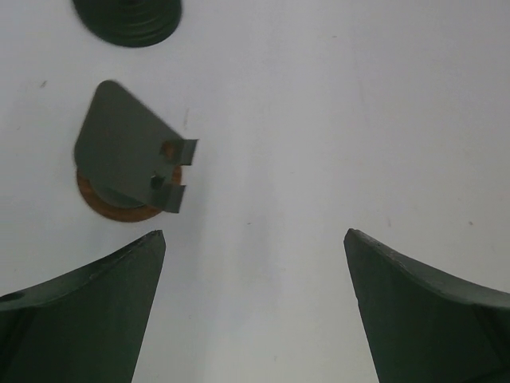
How far do the fingertips need to slide left or right to match up with the wooden disc near (135, 215), in cm? Round it. Tell me briefly. Maybe 11 cm to the left.
Estimate how much forward motion is left before the fingertips draw even with the wooden disc near (135, 215). Use cm. Round it. Tell me briefly. Roughly 8 cm ahead of the tips.
